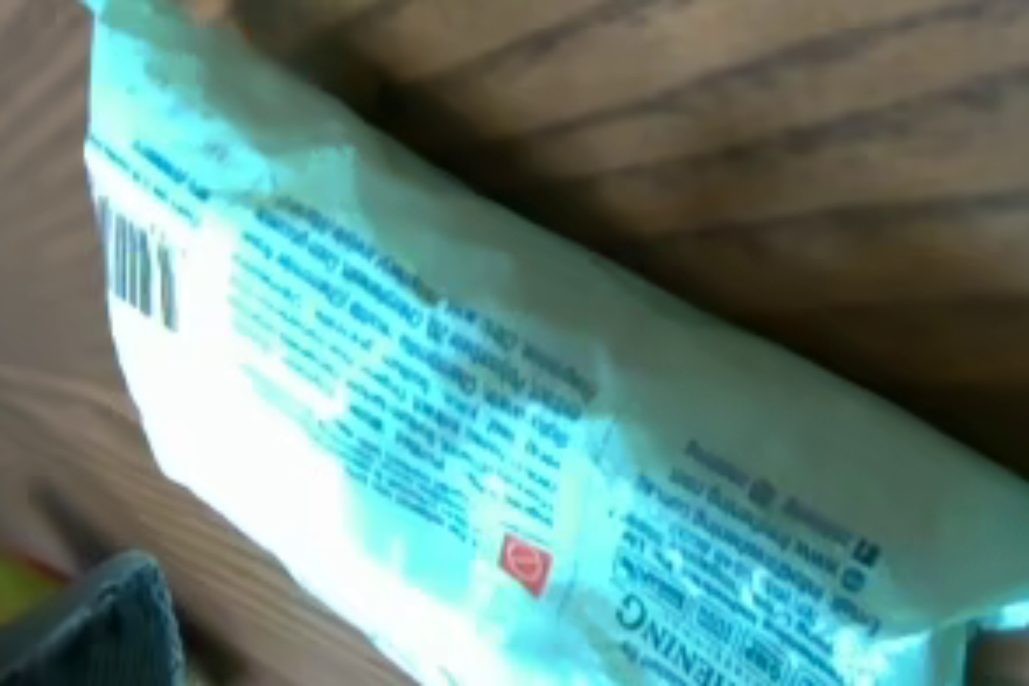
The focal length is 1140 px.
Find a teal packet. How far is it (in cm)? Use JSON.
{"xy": [670, 554], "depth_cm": 9.4}
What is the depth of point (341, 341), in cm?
11.0
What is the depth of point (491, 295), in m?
0.10
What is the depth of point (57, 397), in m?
0.28
